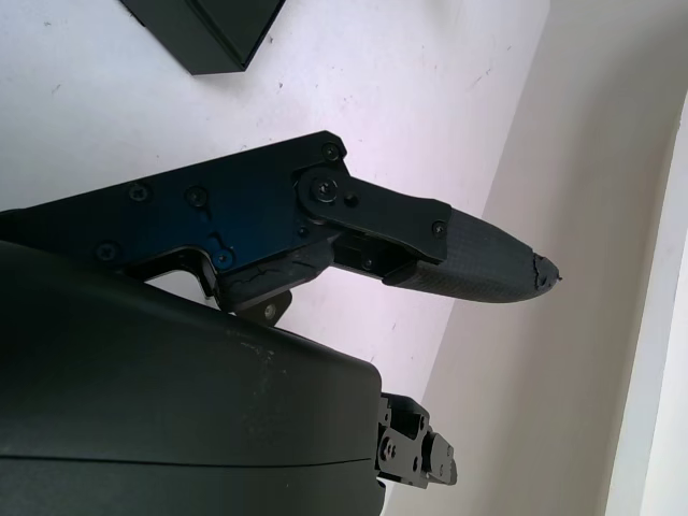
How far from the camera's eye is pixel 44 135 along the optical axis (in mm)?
165

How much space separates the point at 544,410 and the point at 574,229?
304 mm

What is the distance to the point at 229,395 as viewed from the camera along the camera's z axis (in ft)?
0.21

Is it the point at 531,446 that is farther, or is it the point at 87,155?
the point at 531,446

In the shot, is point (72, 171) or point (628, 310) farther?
point (628, 310)

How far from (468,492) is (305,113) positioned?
565mm

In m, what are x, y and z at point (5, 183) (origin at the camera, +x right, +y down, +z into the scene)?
(-0.132, -0.029, 0.158)

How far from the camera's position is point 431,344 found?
0.58 meters

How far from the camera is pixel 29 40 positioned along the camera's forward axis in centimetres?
15.5

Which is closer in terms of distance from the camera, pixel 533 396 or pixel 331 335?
pixel 331 335

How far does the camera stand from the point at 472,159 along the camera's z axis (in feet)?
1.93

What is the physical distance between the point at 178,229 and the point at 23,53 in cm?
13.9

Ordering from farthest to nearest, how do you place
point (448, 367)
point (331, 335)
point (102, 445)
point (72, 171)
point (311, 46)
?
point (448, 367), point (331, 335), point (311, 46), point (72, 171), point (102, 445)

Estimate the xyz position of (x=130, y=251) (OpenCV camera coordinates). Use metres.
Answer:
(-0.038, -0.001, 0.071)

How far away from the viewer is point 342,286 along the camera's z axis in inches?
14.10

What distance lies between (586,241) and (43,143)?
2.443ft

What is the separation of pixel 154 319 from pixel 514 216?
0.75m

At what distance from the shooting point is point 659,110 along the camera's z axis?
0.76 meters

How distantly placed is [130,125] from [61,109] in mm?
28

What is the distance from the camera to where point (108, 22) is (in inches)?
6.83

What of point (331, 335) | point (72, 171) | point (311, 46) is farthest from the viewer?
point (331, 335)

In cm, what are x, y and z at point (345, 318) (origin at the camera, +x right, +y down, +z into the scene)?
(-0.7, 5.3, 37.2)

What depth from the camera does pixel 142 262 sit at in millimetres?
73
